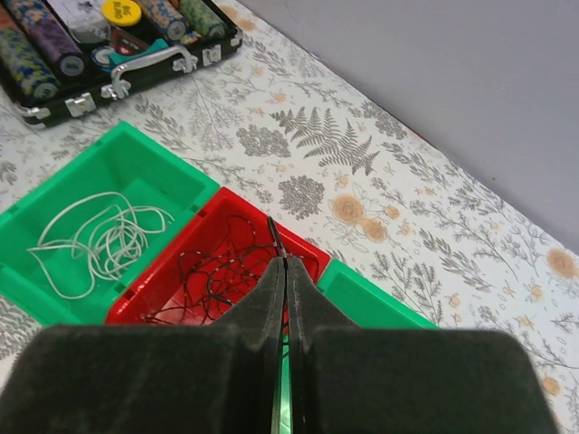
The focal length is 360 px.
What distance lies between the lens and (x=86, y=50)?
45.6 centimetres

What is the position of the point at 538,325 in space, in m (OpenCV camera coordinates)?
(0.290, 0.122, 0.410)

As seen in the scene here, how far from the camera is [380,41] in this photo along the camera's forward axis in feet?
1.528

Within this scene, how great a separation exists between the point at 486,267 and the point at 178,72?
1.537 feet

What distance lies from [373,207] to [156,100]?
12.25 inches

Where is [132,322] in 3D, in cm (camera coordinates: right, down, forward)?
(-12.8, 8.3, 28.8)

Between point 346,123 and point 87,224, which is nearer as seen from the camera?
point 87,224

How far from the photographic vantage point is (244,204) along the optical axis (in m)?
0.322

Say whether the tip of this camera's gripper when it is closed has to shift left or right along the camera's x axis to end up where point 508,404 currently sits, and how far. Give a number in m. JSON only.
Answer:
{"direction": "right", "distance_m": 0.020}

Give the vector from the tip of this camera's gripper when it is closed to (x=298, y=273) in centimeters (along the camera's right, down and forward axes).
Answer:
(0.5, -0.1, -2.8)

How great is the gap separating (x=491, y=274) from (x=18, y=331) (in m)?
0.504

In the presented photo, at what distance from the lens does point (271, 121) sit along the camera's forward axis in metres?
0.480

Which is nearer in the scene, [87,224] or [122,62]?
[87,224]

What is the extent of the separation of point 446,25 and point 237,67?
0.916 ft

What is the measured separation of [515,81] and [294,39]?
0.325 m

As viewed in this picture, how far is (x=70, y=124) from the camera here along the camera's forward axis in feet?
1.384

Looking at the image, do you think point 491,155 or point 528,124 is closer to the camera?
point 528,124

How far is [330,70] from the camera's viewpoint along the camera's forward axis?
55.2 cm

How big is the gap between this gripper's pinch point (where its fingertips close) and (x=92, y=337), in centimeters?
11.7

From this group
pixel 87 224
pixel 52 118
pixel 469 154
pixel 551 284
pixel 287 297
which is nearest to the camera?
pixel 287 297

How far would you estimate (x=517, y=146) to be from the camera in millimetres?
437

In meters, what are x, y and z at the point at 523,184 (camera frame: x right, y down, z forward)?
(0.309, -0.048, 0.466)

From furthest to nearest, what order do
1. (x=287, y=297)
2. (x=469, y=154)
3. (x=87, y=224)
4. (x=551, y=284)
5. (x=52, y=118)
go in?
(x=469, y=154)
(x=551, y=284)
(x=52, y=118)
(x=87, y=224)
(x=287, y=297)

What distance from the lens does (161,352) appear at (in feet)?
0.107

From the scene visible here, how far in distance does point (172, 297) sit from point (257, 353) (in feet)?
1.077

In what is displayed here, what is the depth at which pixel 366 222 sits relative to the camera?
43.2cm

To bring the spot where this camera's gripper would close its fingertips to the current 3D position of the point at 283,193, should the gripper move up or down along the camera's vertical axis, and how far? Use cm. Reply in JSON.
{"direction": "up", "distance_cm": 5.2}
